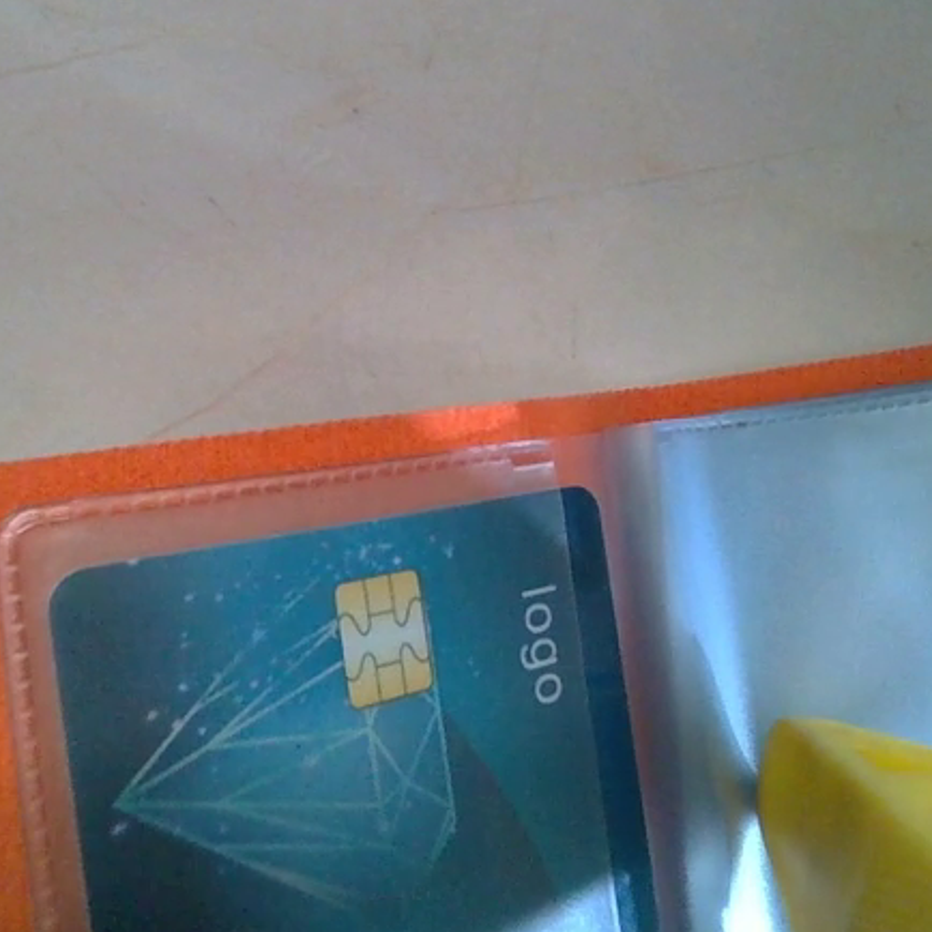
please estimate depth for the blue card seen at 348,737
Approx. 7.0 centimetres.
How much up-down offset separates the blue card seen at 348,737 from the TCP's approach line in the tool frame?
2.0 centimetres up.
